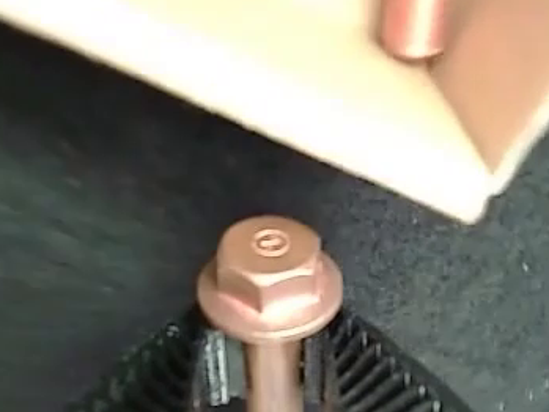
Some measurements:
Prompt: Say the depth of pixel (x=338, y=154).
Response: 8.1 centimetres

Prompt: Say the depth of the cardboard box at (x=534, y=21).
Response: 8.7 centimetres

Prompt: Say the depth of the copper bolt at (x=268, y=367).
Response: 10.8 centimetres

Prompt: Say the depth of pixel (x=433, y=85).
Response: 10.5 centimetres

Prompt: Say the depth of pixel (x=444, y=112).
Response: 9.7 centimetres

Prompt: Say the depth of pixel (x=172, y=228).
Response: 12.3 centimetres

